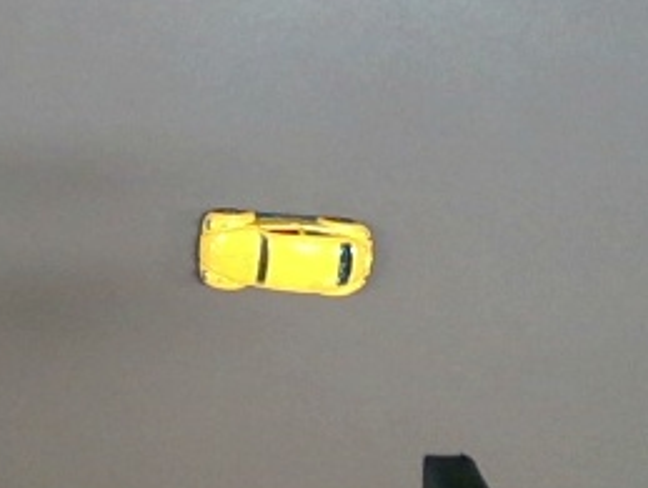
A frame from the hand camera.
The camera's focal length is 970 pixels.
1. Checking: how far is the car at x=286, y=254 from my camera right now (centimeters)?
From the viewpoint of this photo, the car at x=286, y=254 is 58.5 centimeters away.
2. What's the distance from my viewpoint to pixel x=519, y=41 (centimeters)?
The camera is separated from pixel x=519, y=41 by 60.9 centimeters.
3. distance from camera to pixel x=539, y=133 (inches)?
From where the picture was taken, pixel x=539, y=133 is about 24.5 inches away.
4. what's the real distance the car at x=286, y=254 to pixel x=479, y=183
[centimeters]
The real-world distance between the car at x=286, y=254 and pixel x=479, y=183 is approximately 13.4 centimeters.
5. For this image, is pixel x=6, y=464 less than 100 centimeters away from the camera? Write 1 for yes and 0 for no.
1
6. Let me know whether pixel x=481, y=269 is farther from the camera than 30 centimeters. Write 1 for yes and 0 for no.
1
